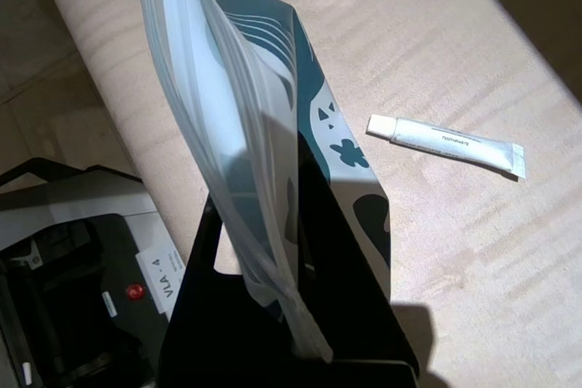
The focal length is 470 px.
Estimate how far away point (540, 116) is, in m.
0.231
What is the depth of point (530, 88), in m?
0.235
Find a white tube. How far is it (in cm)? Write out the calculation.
Location: (446, 145)
Opposite edges: (369, 119), (524, 162)
Apparent span = √((524 - 369)² + (162 - 119)²) = 161 px
Real span ≈ 7.5 cm
Depth = focal length × real span / apparent span = 470 × 7.5 / 161 = 21.9 cm
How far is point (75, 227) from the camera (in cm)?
82.6
